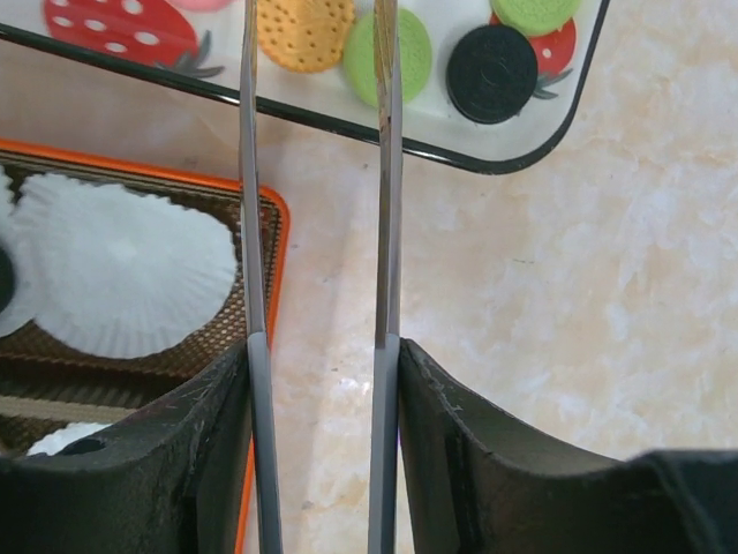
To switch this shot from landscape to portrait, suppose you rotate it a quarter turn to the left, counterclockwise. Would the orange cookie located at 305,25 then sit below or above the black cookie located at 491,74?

below

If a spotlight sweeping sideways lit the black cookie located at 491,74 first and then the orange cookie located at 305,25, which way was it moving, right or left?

left

